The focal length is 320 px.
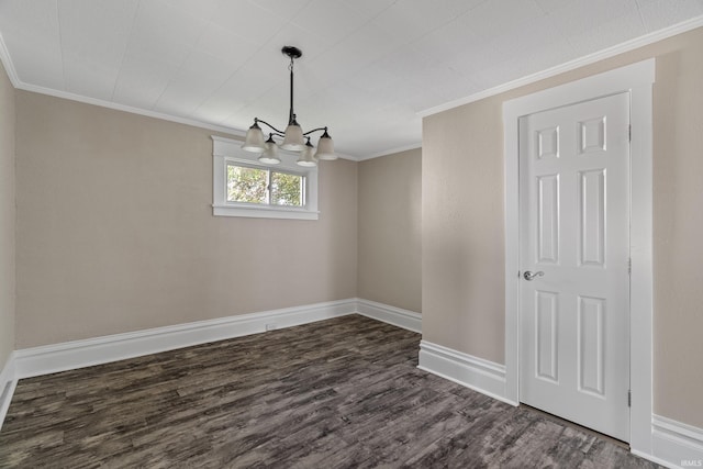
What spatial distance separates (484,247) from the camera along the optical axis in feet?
8.93

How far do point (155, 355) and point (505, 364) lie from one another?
3392mm

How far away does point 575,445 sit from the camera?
2006 millimetres

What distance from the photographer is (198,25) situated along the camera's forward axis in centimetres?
190

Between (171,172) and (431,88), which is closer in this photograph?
(431,88)

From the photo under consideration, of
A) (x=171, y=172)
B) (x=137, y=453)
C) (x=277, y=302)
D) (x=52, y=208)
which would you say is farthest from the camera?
(x=277, y=302)

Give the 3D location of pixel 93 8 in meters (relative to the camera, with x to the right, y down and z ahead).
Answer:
(-1.41, -1.24, 1.76)

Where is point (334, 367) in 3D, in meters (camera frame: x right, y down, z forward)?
(-0.17, 1.30, 3.14)

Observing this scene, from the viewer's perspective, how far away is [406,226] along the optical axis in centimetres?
458

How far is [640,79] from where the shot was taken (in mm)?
1979

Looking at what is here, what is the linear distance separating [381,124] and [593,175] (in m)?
2.12

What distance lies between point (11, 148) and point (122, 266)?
1.29m

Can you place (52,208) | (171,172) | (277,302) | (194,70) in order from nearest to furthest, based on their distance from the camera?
(194,70) < (52,208) < (171,172) < (277,302)

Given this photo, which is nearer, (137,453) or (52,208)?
(137,453)

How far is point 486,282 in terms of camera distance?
2703 mm

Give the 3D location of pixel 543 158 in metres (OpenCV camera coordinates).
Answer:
(1.43, -0.57, 2.40)

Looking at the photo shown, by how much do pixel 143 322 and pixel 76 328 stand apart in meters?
0.54

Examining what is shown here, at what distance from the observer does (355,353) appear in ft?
11.5

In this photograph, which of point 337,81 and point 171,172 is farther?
point 171,172

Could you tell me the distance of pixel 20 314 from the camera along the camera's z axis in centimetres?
279

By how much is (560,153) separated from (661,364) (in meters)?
1.45

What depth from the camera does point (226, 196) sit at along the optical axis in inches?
157

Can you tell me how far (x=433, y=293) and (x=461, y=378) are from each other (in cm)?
77
